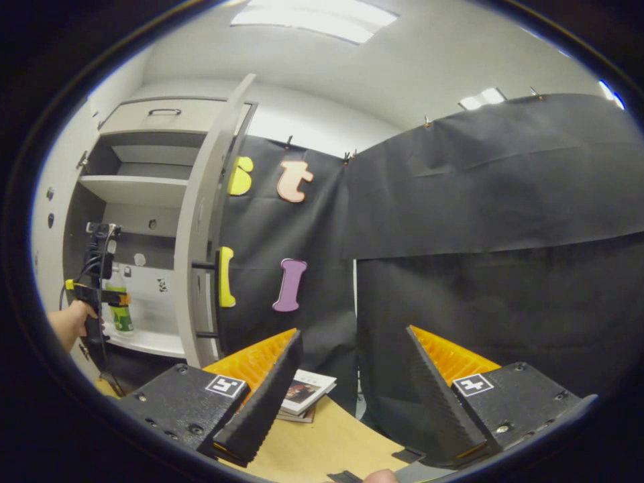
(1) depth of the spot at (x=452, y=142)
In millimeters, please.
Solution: 650 millimeters
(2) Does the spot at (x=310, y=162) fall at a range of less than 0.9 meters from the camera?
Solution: no
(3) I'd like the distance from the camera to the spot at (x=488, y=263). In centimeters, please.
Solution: 52.7 centimeters
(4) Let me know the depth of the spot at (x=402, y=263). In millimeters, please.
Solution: 820 millimeters
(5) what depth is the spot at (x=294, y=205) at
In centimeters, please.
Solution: 111.5 centimeters
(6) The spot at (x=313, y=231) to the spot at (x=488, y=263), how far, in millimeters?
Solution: 835 millimeters
